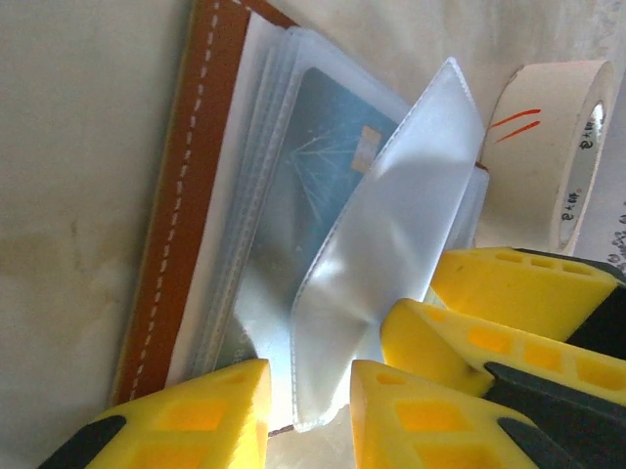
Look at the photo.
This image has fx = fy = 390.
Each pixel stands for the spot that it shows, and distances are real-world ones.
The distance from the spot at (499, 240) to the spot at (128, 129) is 0.19 m.
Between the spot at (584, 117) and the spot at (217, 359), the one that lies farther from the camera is the spot at (584, 117).
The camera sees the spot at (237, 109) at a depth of 0.07 m.
